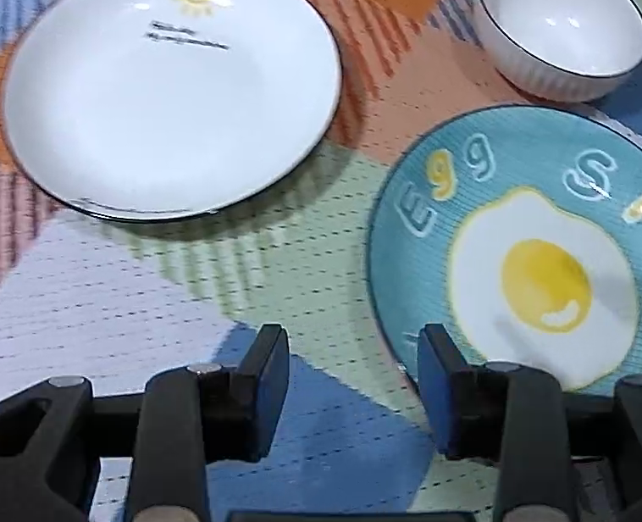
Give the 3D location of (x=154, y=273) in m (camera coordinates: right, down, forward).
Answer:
(-0.088, 0.007, 0.329)

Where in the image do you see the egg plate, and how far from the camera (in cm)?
(542, 252), 32.7 cm

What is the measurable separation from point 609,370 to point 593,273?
55mm

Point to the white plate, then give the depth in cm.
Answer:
[169,92], 37.5 cm

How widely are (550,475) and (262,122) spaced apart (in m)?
0.321

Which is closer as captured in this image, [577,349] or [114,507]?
[114,507]

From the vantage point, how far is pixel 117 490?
0.274 metres

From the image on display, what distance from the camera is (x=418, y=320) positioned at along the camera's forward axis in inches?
11.93

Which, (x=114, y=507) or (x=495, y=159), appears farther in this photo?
(x=495, y=159)

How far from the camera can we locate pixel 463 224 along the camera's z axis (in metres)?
0.329

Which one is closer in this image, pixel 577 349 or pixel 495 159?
pixel 577 349

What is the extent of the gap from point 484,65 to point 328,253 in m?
0.183

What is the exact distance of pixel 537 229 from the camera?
33.2cm

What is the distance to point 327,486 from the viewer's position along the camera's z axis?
0.949 ft

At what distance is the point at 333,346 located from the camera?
12.60 inches

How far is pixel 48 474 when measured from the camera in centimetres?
7.5

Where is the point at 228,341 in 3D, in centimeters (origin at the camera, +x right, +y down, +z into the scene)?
(-4.7, 4.1, 31.7)

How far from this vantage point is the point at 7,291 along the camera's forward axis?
1.037 ft

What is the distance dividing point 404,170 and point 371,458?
0.145 metres
